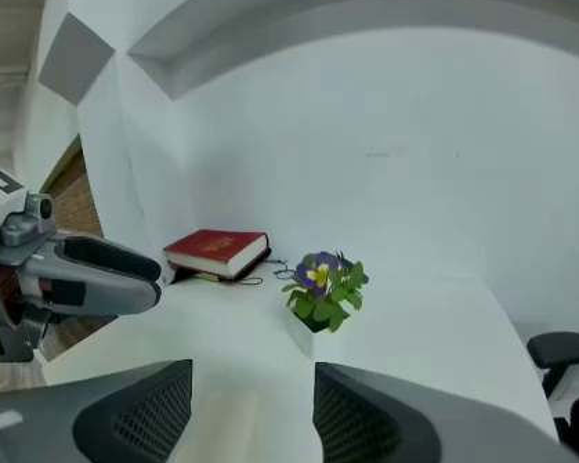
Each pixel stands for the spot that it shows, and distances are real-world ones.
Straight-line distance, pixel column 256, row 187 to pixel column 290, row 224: 13.6 centimeters.
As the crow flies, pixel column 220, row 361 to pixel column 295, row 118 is 51.3 centimeters.
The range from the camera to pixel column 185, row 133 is 58.2 centimeters.
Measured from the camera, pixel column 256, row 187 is 55.5 centimeters away.
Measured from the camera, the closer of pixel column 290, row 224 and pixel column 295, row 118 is pixel column 295, row 118.
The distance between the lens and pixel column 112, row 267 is 15.3 centimeters.
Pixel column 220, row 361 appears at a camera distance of 26.4 centimeters.
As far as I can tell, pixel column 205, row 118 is 54.4 centimeters from the camera.
